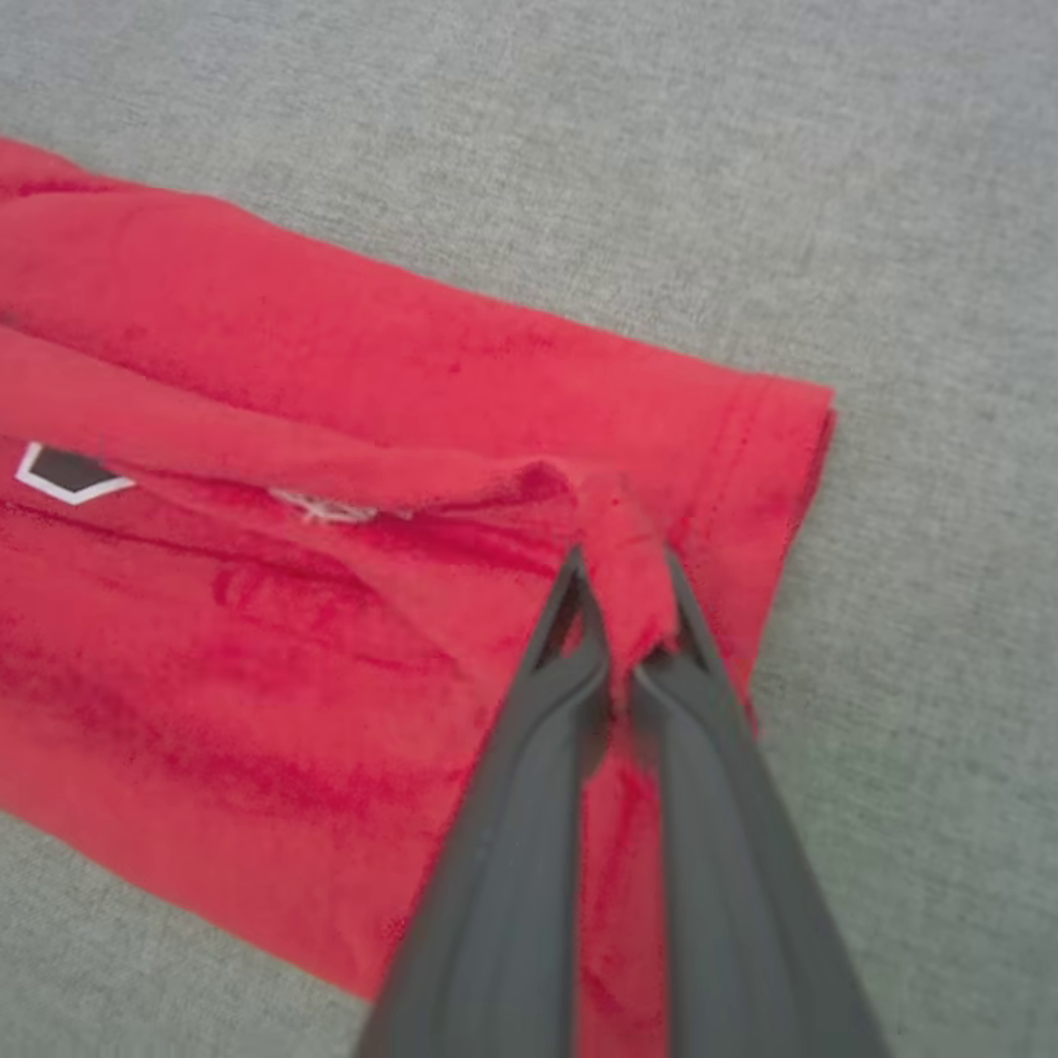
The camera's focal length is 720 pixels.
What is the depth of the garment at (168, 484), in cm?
15.3
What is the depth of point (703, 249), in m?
0.164
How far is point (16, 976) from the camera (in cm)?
14.4
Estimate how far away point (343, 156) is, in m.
0.179
